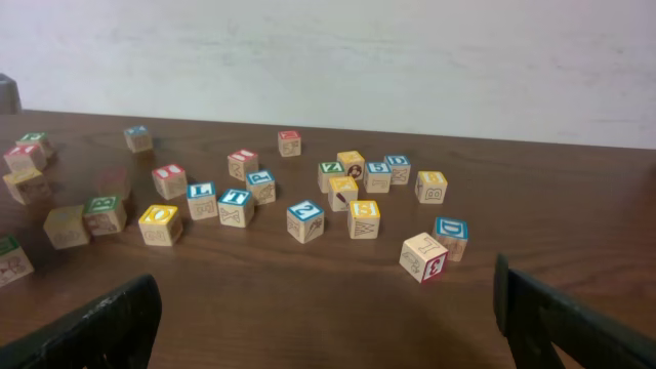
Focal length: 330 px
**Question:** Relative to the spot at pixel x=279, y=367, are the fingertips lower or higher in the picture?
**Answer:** Higher

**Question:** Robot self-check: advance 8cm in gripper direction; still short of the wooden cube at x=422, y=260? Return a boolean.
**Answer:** True

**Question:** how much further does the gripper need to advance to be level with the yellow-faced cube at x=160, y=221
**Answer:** 21.0cm

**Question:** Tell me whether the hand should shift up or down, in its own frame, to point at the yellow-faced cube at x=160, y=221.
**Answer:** Down

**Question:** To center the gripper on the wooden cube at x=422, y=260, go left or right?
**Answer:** Right

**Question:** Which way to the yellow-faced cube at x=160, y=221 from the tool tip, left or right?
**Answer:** Left

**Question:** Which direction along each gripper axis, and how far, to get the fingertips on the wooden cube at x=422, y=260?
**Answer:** Right by 8.7cm, down by 11.8cm, forward by 17.3cm

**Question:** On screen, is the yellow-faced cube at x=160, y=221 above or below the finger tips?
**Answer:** Above

